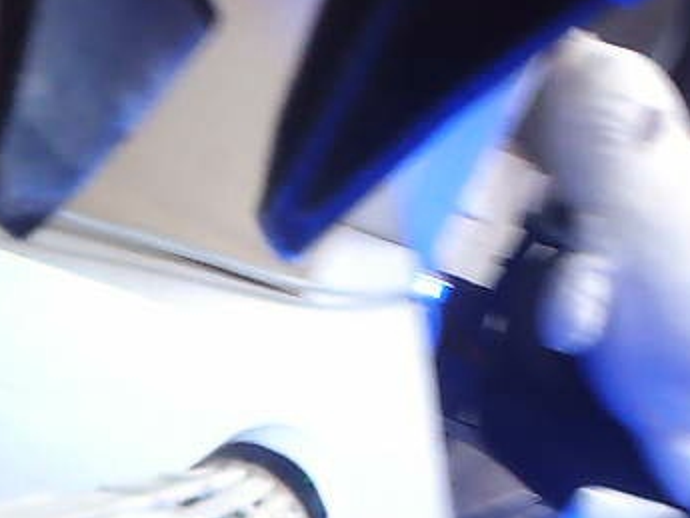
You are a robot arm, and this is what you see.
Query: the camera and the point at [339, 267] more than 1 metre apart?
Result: no
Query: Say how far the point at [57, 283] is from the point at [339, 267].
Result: That's roughly 0.258 metres.
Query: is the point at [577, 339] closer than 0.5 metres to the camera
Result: no
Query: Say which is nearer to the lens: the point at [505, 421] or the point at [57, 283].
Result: The nearer one is the point at [57, 283].
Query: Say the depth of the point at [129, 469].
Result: Maybe 0.341 metres.
